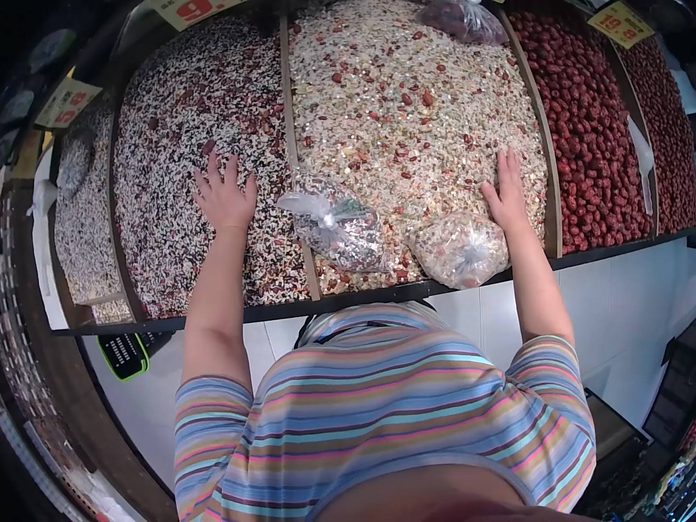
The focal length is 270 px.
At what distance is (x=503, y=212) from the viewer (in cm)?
39.3

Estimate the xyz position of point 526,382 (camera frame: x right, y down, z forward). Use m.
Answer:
(0.195, 0.135, 0.225)

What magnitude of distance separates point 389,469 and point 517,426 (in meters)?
0.118

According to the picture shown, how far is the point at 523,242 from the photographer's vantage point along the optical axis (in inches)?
14.60

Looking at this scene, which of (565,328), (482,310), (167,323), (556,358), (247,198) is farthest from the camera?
(482,310)

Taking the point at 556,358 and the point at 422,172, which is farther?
the point at 422,172

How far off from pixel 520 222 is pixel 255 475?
0.491 metres

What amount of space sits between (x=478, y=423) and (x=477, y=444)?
2.4cm

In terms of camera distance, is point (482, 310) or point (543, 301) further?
point (482, 310)

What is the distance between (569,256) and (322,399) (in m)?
0.568

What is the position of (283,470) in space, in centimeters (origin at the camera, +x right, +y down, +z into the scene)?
(-5.3, 15.8, 15.3)

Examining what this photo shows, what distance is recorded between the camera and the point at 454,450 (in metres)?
0.151

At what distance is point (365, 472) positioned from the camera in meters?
0.148

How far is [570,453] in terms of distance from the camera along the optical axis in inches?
4.63

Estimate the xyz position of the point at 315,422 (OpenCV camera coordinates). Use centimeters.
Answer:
(-2.9, 13.4, 19.3)

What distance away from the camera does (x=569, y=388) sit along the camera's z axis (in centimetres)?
19.0

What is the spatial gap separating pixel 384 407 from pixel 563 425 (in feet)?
0.563

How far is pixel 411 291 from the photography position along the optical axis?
1.531 ft

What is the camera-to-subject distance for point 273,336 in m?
1.380

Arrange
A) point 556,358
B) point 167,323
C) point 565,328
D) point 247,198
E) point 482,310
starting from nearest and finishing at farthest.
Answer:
point 556,358 → point 565,328 → point 247,198 → point 167,323 → point 482,310

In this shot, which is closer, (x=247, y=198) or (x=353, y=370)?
(x=353, y=370)

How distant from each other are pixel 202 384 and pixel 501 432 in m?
0.289

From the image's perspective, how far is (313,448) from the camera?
6.75 inches
